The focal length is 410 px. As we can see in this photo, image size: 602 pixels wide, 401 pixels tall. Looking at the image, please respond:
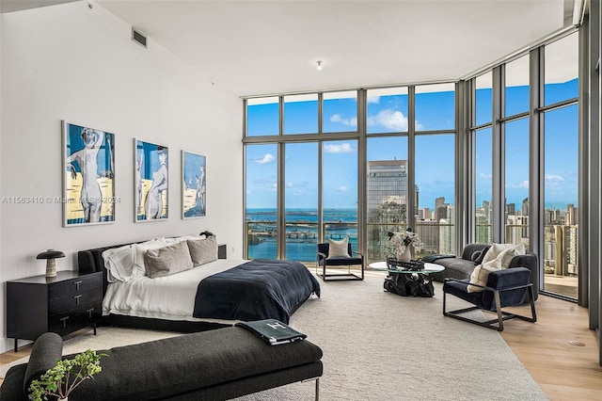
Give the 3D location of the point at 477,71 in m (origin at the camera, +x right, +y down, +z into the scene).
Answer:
(3.00, -2.20, 6.98)

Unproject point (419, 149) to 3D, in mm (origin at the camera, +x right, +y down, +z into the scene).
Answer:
(2269, -978, 7840)

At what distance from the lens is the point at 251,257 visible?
874 centimetres

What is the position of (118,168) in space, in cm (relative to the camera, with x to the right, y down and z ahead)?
(-221, -38, 499)

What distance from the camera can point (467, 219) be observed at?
750 centimetres

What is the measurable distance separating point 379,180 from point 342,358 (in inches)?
196

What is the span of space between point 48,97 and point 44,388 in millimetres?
3170

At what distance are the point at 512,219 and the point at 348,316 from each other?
11.2ft

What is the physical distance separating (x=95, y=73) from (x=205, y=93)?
262 centimetres

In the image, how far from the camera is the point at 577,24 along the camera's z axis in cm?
509

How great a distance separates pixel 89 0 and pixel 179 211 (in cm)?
298

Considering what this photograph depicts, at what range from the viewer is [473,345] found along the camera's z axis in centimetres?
379

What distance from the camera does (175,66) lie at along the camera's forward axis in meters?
6.18

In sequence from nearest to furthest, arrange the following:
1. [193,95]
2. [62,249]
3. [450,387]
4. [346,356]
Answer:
1. [450,387]
2. [346,356]
3. [62,249]
4. [193,95]

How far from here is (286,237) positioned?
8.55 metres

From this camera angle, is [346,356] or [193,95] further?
[193,95]

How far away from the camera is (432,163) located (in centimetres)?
778

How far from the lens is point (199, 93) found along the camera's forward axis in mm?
6934

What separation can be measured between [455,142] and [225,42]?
4.56 meters

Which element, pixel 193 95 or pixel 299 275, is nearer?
pixel 299 275

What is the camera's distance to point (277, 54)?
6.13 metres

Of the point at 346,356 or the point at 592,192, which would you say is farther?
the point at 592,192

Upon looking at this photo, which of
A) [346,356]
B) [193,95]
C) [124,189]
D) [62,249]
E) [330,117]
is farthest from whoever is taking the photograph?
[330,117]
